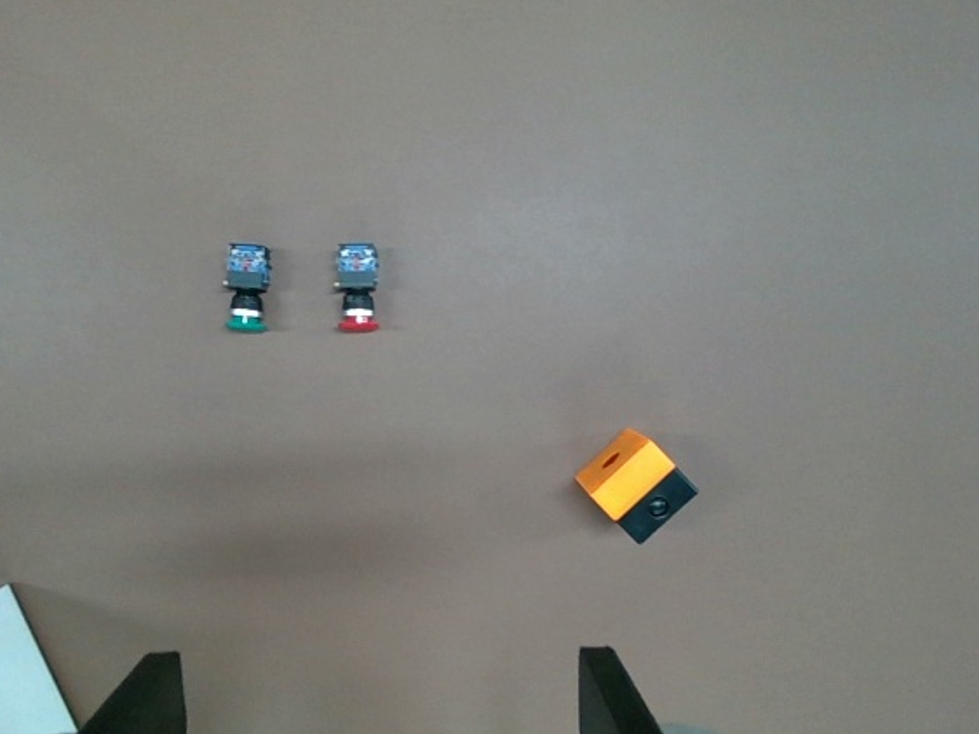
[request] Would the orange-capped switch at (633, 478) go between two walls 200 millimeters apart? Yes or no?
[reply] Yes.
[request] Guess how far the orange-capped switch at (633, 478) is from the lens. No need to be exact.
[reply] 591 millimeters.
